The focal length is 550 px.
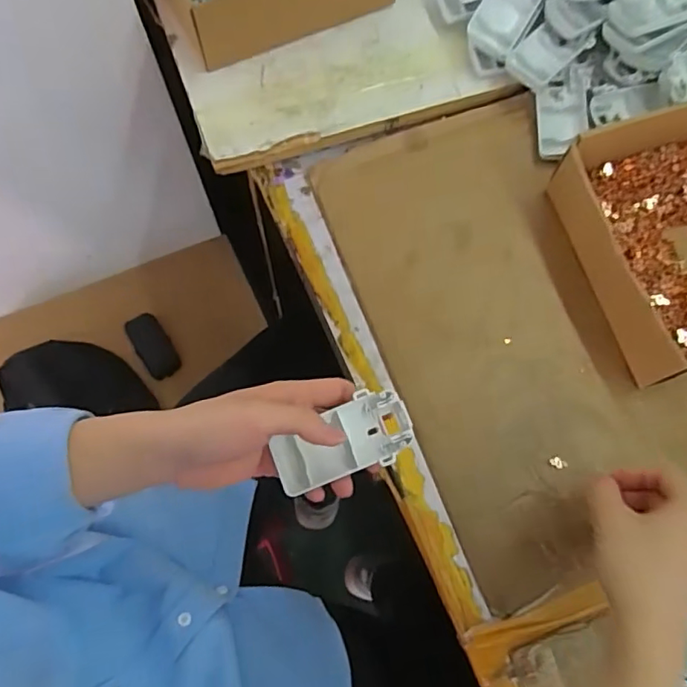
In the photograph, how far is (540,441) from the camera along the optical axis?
0.46 metres

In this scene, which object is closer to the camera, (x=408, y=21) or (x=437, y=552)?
(x=437, y=552)

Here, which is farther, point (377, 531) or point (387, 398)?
point (377, 531)

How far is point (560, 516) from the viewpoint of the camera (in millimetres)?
430

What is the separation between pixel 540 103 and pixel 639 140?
100 mm

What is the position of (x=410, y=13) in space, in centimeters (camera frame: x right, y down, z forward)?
(6.8, -32.1, 57.9)

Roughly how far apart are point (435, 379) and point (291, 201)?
21.9cm

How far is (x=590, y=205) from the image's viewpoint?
1.524ft

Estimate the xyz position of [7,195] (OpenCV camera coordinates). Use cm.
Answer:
(-42.9, -18.4, 73.4)

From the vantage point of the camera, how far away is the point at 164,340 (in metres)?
0.91

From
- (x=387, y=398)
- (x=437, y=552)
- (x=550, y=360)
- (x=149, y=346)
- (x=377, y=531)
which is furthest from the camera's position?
(x=377, y=531)

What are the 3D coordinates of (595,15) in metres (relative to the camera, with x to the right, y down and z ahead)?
(0.233, -0.297, 0.537)

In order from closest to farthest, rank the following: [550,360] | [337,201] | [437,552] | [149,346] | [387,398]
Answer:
[387,398] → [437,552] → [550,360] → [337,201] → [149,346]

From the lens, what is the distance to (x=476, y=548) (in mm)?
427

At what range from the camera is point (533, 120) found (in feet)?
1.81

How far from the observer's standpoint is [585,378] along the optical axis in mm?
473

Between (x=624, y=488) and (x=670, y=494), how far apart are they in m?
0.04

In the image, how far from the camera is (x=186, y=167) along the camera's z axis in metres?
0.78

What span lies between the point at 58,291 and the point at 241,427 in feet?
2.33

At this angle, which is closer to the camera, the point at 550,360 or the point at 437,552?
the point at 437,552

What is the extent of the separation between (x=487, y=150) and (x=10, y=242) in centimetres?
64.8

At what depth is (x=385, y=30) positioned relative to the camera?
57.2 cm

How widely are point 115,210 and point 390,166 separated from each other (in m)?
0.45
